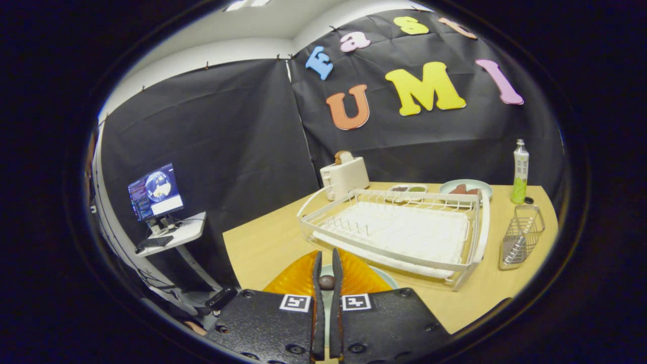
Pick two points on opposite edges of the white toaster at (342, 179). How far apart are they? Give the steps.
Physical size ≈ 20.9 cm
Endpoints: (323, 185), (367, 172)
Apparent size = sqrt((367 - 323)^2 + (185 - 172)^2) = 46 px
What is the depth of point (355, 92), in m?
0.805
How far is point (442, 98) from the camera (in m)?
0.495
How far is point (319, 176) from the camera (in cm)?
126.6
